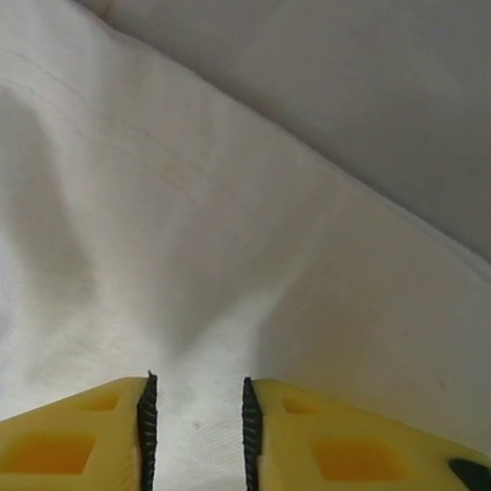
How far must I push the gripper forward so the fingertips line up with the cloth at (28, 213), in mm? 33
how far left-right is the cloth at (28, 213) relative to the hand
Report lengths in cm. left 3.8
